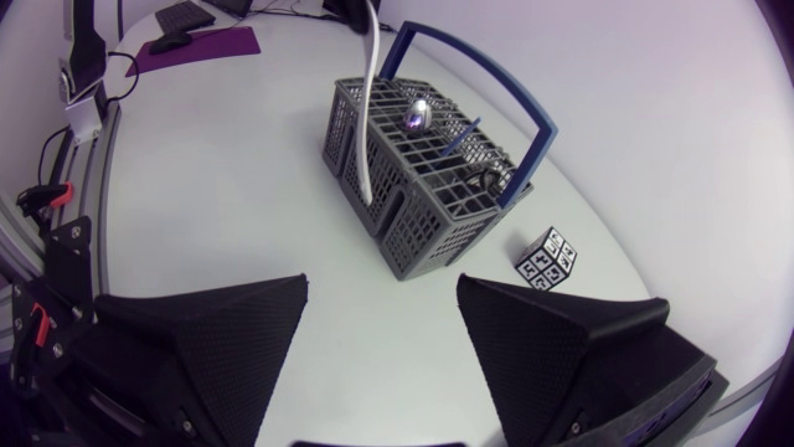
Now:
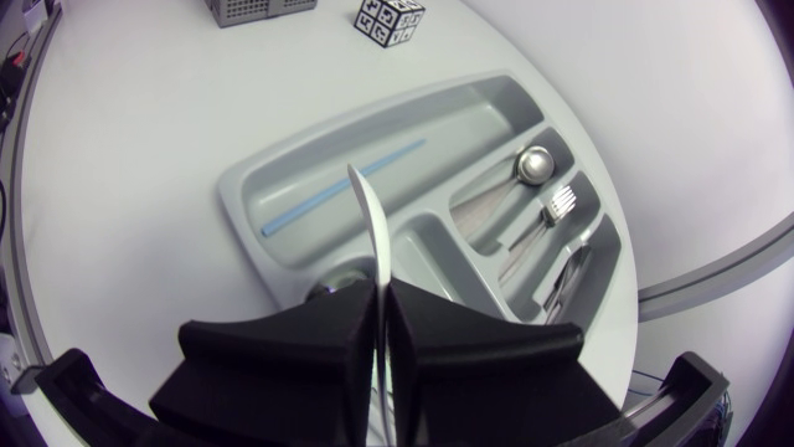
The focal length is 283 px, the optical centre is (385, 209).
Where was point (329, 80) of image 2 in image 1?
hidden
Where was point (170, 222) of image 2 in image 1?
out of view
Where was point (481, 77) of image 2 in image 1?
hidden
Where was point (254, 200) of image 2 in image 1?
out of view
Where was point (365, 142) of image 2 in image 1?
hidden
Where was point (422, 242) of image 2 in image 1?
out of view
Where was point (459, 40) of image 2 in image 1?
[577, 249]
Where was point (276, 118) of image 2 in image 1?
[485, 410]
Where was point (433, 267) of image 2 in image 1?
out of view
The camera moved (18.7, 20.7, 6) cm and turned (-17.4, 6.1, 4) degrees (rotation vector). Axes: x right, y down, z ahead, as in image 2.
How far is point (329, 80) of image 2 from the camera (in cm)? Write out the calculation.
In image 1: hidden, so can't triangulate
Estimated depth ≈ 27.1 cm
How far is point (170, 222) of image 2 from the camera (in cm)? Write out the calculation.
In image 1: out of view, so can't triangulate
Estimated depth ≈ 16.5 cm
